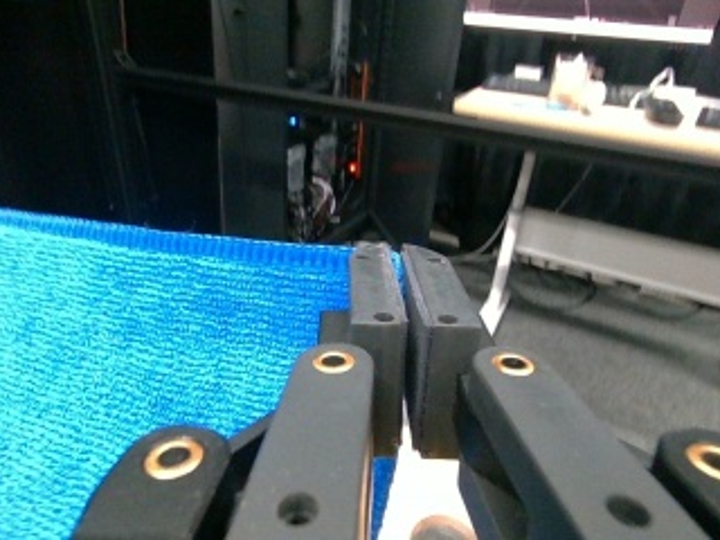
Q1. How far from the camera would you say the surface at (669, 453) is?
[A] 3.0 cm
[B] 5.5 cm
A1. [B] 5.5 cm

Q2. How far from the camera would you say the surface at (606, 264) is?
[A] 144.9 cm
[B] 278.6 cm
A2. [A] 144.9 cm

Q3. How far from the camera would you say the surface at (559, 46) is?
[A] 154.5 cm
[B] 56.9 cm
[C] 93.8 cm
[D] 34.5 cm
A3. [A] 154.5 cm

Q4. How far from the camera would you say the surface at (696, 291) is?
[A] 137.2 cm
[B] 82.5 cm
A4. [A] 137.2 cm

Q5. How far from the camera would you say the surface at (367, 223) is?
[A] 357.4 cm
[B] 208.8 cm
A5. [B] 208.8 cm

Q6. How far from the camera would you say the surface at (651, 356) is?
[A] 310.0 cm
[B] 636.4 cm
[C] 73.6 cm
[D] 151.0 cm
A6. [D] 151.0 cm

